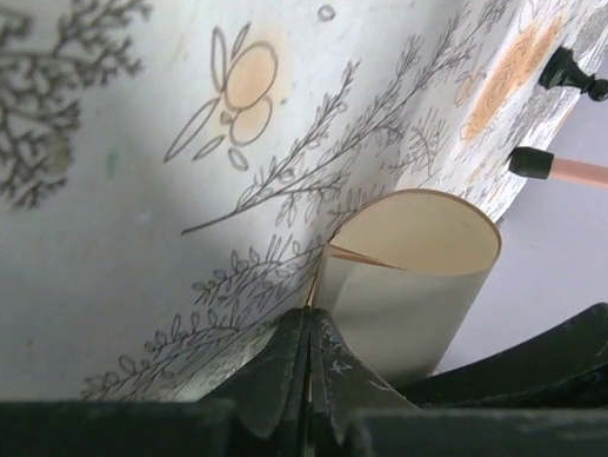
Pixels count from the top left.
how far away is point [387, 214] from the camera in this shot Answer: about 146 mm
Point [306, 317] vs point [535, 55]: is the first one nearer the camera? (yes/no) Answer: yes
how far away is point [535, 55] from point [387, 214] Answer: about 123 mm
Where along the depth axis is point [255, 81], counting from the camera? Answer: about 72 mm
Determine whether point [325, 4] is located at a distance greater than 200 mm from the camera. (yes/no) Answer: no
